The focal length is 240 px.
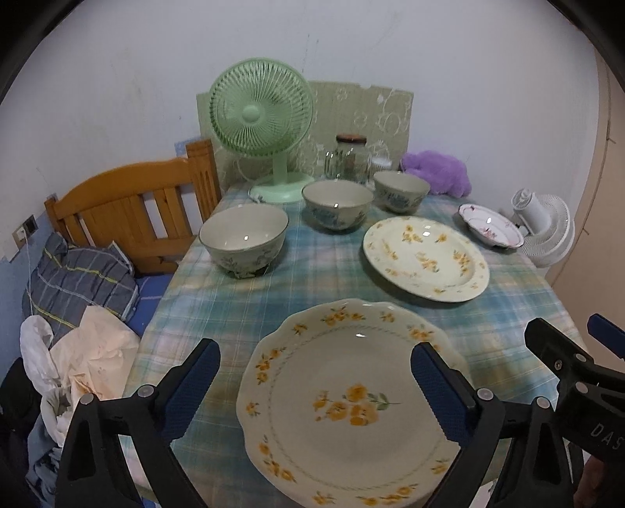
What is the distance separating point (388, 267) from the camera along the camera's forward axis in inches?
11.84

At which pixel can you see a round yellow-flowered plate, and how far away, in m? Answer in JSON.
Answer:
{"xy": [425, 257], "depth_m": 0.361}

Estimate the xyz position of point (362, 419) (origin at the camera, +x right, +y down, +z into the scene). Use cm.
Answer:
(4.3, 13.2, 18.4)

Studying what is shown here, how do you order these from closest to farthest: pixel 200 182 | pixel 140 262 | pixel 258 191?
pixel 258 191
pixel 200 182
pixel 140 262

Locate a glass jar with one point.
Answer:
(349, 158)

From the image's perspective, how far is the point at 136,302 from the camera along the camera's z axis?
652 millimetres

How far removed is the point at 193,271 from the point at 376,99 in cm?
59.8

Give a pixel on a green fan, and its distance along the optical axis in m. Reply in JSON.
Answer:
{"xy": [261, 113], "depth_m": 0.350}

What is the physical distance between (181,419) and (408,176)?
571 millimetres

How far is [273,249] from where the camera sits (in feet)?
0.970

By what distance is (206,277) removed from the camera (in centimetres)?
33.1

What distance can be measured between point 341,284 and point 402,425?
0.198 metres

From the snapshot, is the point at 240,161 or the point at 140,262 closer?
the point at 240,161

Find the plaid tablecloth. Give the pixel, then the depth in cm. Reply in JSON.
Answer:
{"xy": [242, 301], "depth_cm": 29.9}

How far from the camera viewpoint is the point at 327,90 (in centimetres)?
48.7

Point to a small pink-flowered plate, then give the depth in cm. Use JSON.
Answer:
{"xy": [490, 224], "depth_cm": 46.2}

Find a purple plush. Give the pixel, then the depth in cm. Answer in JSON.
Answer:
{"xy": [437, 172], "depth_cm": 54.9}

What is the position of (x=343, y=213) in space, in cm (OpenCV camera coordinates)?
(4.4, -9.0, 36.1)

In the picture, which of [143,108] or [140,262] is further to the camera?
[140,262]

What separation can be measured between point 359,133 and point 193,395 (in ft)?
2.203

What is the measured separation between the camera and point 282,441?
0.162m

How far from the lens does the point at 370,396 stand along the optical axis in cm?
20.1

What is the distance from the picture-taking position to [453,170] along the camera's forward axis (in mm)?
542
